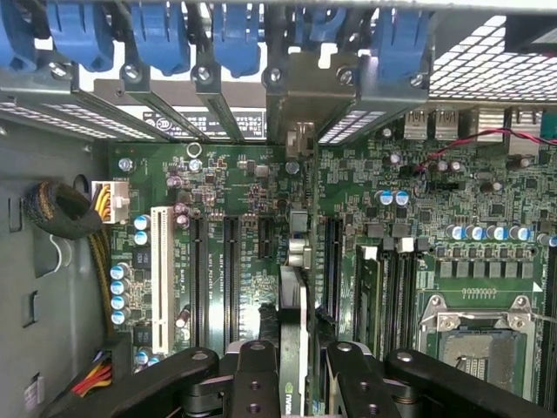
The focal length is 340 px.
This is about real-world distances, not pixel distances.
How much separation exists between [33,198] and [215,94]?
0.10 meters

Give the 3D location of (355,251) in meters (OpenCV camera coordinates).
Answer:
(0.048, 0.023, 0.211)

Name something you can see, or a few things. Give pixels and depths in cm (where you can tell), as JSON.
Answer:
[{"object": "motherboard", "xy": [217, 187], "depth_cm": 20.7}, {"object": "thin black gpu card", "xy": [293, 287]}]

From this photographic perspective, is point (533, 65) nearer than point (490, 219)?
Yes

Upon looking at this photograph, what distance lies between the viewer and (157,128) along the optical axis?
163 millimetres

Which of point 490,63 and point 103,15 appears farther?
point 490,63

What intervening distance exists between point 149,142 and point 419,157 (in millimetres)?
163

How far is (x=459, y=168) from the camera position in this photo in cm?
19.9

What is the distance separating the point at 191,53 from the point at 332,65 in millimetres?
40

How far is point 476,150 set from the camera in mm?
207

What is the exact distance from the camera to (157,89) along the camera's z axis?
0.331ft

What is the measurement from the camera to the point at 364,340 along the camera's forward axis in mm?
213

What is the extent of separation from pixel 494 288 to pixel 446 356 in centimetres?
5.3

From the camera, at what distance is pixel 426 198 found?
8.28 inches

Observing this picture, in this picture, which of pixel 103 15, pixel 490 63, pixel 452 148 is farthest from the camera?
pixel 452 148

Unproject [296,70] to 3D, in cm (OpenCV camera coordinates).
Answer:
(0.5, -4.1, 9.9)

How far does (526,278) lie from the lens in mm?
213

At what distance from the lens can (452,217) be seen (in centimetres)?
21.1
